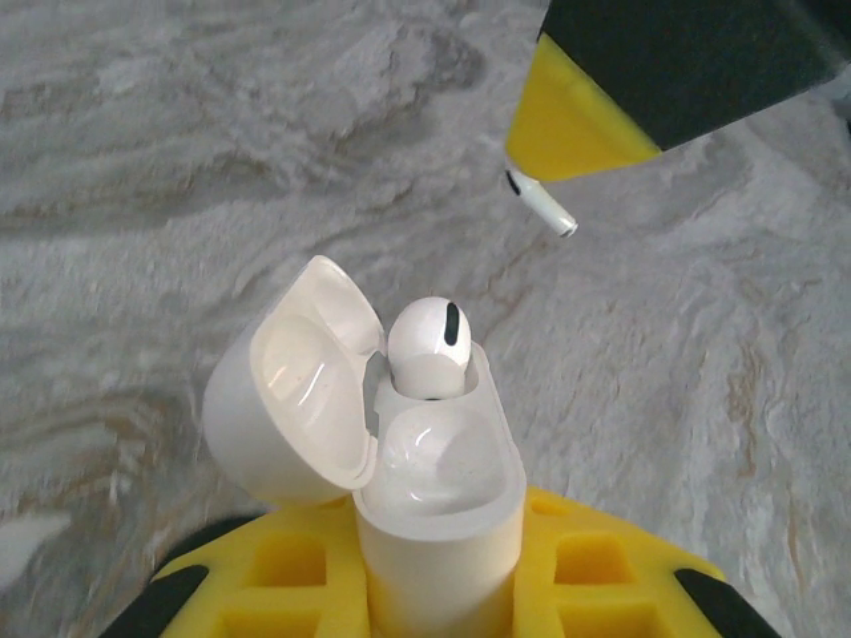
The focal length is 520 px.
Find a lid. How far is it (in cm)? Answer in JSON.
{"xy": [287, 437], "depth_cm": 5.6}
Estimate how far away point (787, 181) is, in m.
0.36
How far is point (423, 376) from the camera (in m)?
0.08
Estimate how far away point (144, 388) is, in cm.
18.5
